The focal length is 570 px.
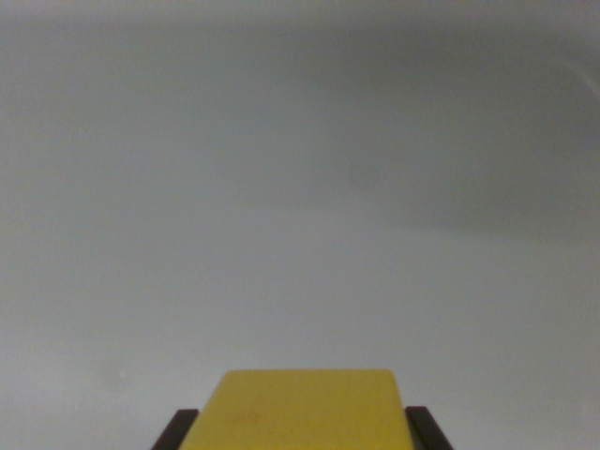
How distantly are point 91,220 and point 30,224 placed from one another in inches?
1.27

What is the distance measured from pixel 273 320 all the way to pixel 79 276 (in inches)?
4.04

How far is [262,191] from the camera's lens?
0.925ft

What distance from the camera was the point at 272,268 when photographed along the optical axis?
28.6cm

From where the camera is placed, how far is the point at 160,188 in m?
0.287

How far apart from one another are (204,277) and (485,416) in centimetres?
15.5

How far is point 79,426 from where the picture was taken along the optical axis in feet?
1.001

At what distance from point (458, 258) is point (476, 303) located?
2.4cm

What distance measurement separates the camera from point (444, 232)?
0.276 meters

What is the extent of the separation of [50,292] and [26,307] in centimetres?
1.5

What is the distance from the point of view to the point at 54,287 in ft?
0.978

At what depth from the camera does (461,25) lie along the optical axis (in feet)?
0.865

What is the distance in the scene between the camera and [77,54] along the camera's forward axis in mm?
283

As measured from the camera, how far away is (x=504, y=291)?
27.6 cm

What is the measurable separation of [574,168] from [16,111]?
27.1cm

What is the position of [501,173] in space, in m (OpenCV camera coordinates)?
(0.092, -0.027, 0.270)

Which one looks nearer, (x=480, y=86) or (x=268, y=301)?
(x=480, y=86)

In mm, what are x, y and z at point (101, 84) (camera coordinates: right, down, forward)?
(-99, -72, 283)

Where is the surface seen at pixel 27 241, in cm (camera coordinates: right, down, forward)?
(-14.2, 0.5, 29.7)
